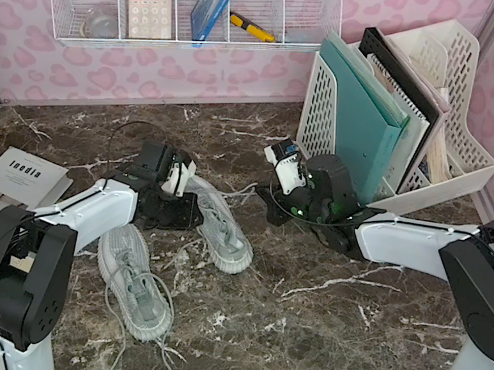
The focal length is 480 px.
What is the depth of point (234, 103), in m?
1.24
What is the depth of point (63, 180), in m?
1.03
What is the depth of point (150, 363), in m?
0.83
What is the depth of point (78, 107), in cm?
123.9
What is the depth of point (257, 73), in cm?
121.5
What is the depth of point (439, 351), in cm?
84.0
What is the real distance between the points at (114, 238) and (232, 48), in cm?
52.9
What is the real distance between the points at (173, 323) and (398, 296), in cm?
42.8
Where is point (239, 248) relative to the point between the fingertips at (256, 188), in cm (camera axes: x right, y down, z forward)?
-3.7, 11.2, -3.1
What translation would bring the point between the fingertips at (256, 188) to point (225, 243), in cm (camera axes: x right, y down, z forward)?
-6.4, 10.0, -3.8
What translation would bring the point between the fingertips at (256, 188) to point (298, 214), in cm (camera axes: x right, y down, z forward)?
5.9, 3.3, -11.6
